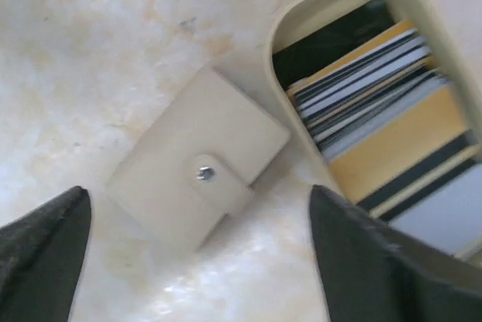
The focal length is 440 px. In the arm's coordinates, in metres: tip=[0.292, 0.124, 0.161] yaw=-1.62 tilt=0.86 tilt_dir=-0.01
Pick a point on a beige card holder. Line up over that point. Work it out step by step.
Beige card holder: at (212, 142)
Spot straight below the gripper: (213, 168)
Error right in the picture ≈ 0.000 m
Error up in the picture ≈ 0.016 m
Picture right, in the arm's axes = (cos(yaw), sin(yaw)) = (cos(-1.62), sin(-1.62)) = (-0.049, -0.999)
Picture up, in the arm's axes = (-sin(yaw), cos(yaw)) = (0.999, -0.049)
Move = error right × picture right + error up × picture up = 0.000 × (-0.049, -0.999) + 0.016 × (0.999, -0.049) = (0.016, -0.001) m
Goal = tip + move = (0.292, 0.124) + (0.016, -0.001) = (0.308, 0.123) m
Distance to move = √(0.016² + (-0.001)²) = 0.016 m
Lined up before the move (within 0.02 m)? 0.016 < 0.02, so yes
